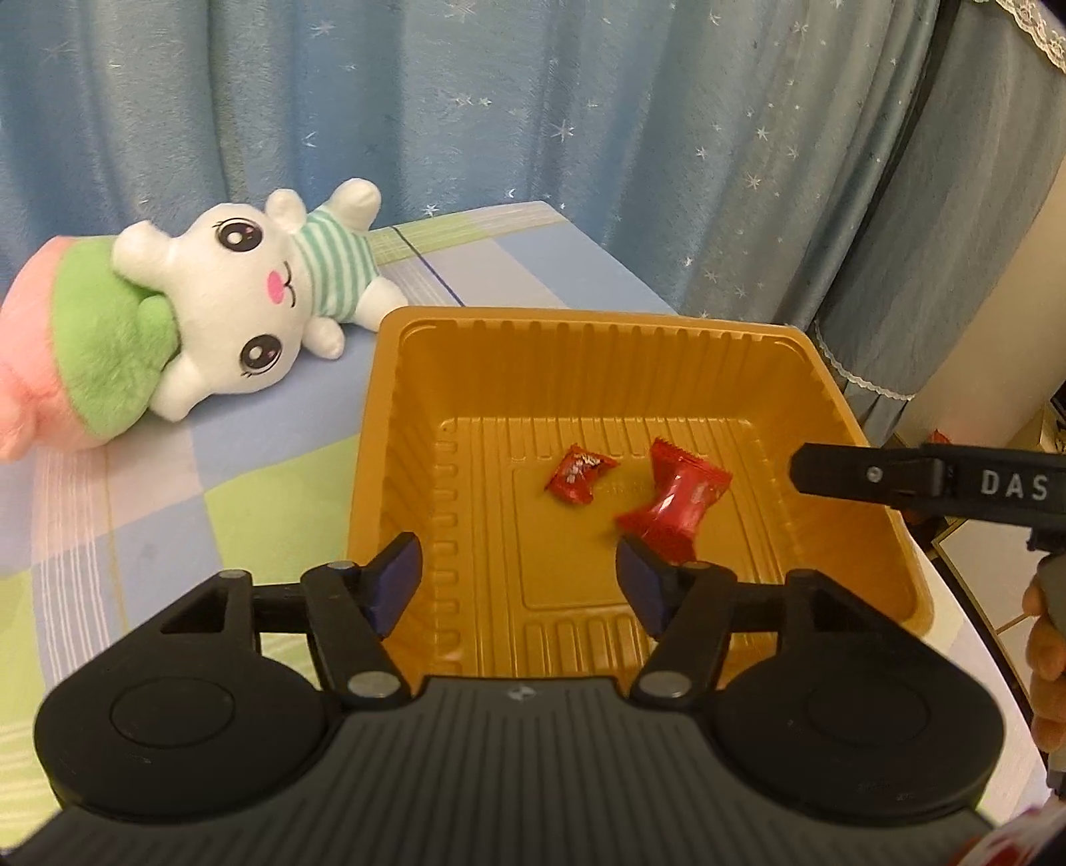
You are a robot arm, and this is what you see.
Operator: If someone behind the camera can't find the small red candy near (578, 472), should I say check to the right or left of the white plush bunny near (260, 294)?
Robot: right
Operator: If the wrist camera were rolled a half turn about its viewing axis before the shot, which side of the green-and-pink plush near (100, 360) would the white plush bunny near (260, 294) appear on, left or right?
Robot: left
Operator: Suppose the small red candy near (578, 472) gets carried past the green-and-pink plush near (100, 360) to its far side. Would it go left or right across the image?
Robot: left
